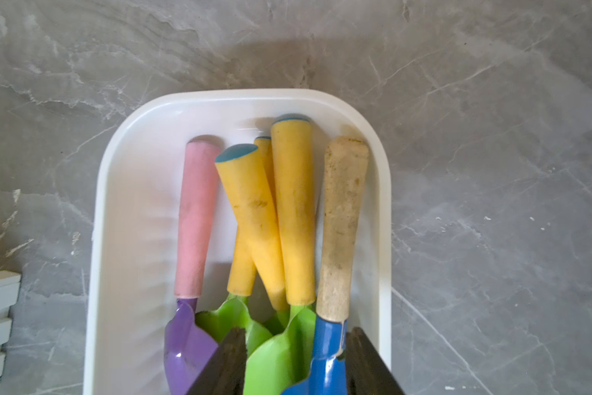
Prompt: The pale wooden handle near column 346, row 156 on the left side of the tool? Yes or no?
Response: No

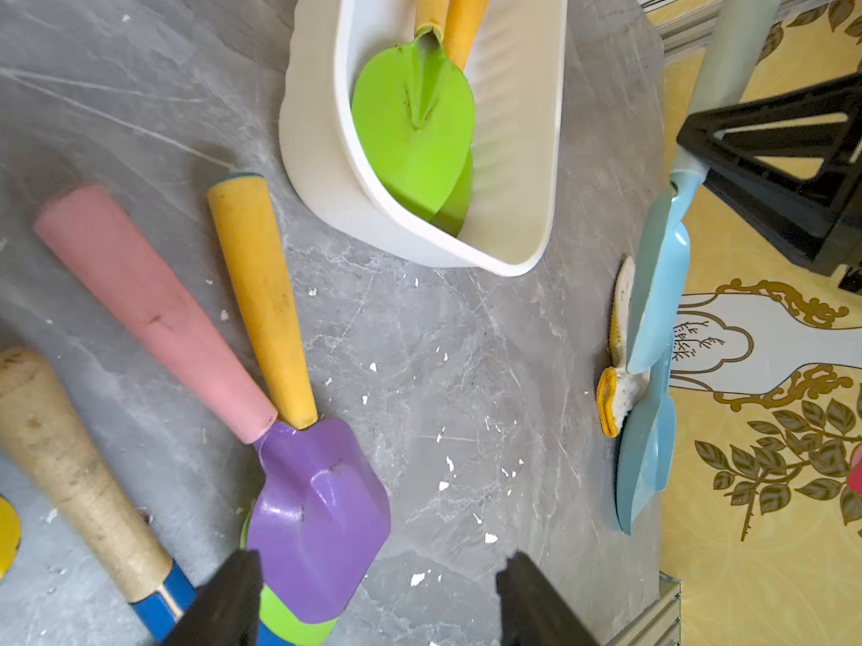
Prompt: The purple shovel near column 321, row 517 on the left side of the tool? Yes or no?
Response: Yes

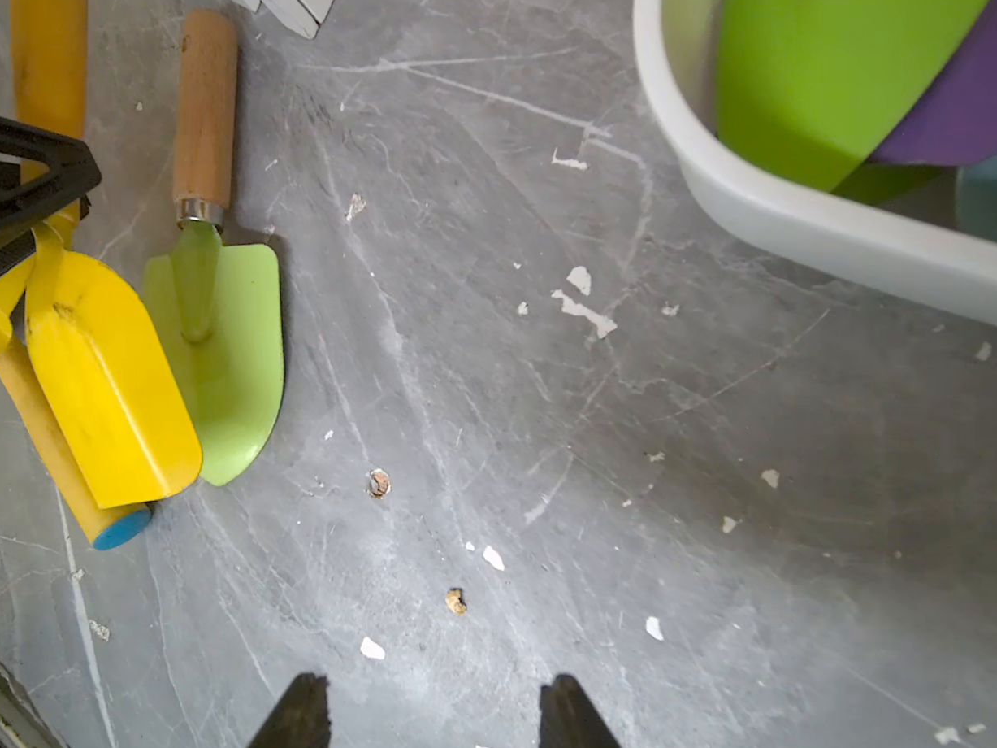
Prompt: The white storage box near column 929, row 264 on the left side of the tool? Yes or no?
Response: No

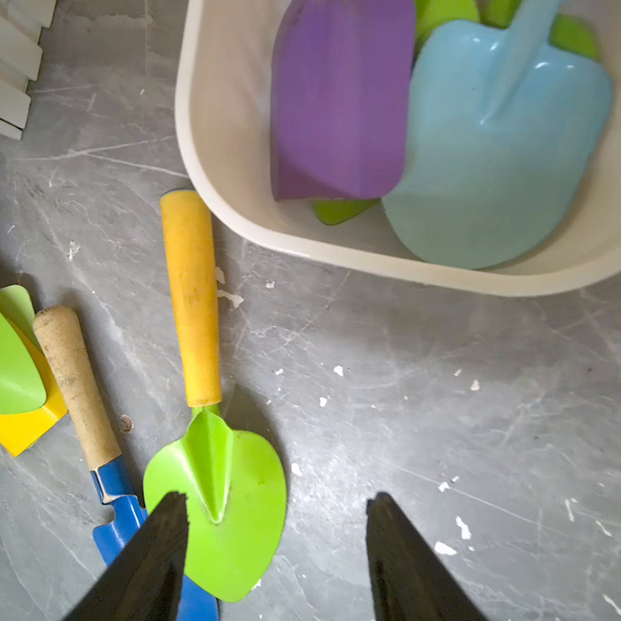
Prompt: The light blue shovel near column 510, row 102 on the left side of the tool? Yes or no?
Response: No

